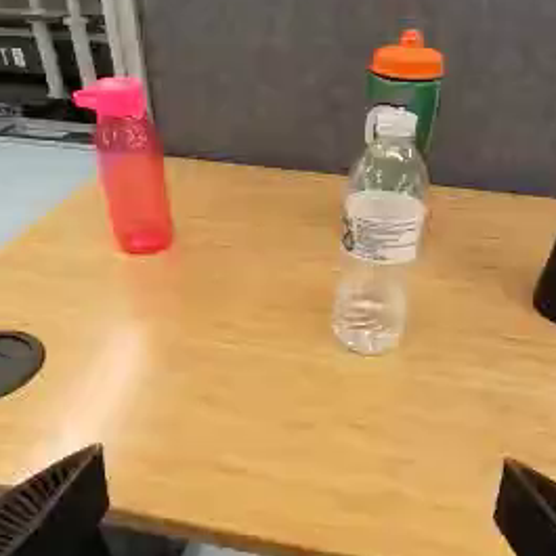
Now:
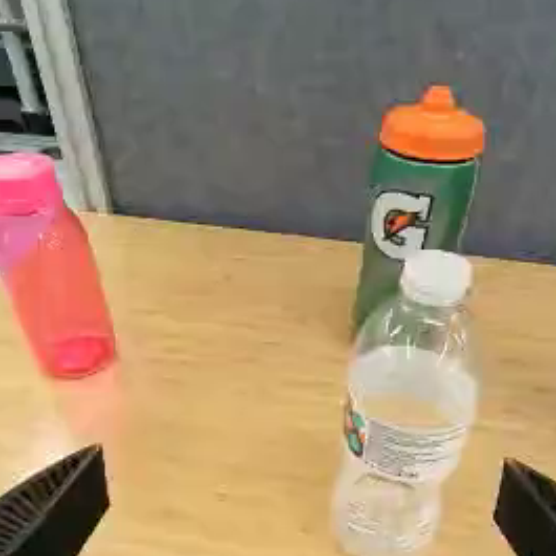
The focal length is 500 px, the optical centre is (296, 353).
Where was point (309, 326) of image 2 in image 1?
[318, 227]
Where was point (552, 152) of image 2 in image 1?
[512, 99]
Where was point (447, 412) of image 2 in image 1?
[405, 209]
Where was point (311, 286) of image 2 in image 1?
[320, 204]
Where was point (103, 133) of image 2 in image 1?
[154, 87]
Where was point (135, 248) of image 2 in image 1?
[179, 178]
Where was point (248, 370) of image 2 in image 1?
[273, 252]
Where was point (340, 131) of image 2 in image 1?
[345, 83]
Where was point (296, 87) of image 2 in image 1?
[310, 47]
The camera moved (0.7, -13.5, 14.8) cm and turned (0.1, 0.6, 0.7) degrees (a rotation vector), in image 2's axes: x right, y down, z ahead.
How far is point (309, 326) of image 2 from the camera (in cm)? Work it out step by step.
Match in image 1: (318, 227)
Lens distortion: small
With the camera's turn undone = (318, 227) rotated by (-0.1, -0.6, -0.7) degrees = (311, 228)
Shift in y = 228 - 326 = -98 px
Pixels from centre = 228 - 353 = -125 px
Depth = (focal length * move down - pixels from centre * move ahead) / shift = (500 * (-13.5) - (-125) * 14.8) / (-98) = (-6750 - (-1850)) / (-98) = -4900 / (-98) = 50.0 cm
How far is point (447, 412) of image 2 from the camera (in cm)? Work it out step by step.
Match in image 1: (405, 209)
Lens distortion: small
With the camera's turn undone = (405, 209) rotated by (-0.1, -0.6, -0.7) degrees = (398, 209)
Shift in y = 209 - 412 = -203 px
Pixels from centre = 209 - 353 = -144 px
Depth = (focal length * move down - pixels from centre * move ahead) / shift = (500 * (-13.5) - (-144) * 14.8) / (-203) = (-6750 - (-2131.2)) / (-203) = -4618.8 / (-203) = 22.8 cm
